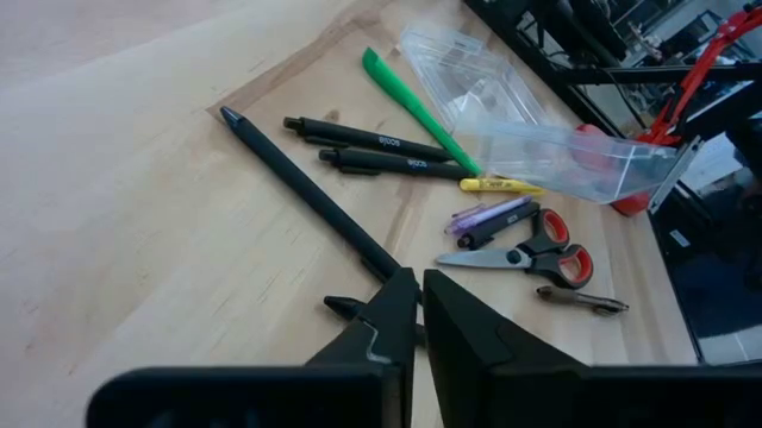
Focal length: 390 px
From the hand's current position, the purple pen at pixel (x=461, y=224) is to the right.
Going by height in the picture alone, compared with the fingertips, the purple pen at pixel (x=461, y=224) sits higher.
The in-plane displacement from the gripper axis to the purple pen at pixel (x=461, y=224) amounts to 4 cm right and 4 cm down.
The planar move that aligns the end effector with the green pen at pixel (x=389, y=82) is 1 cm left and 5 cm up.
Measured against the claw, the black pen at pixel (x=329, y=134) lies left.
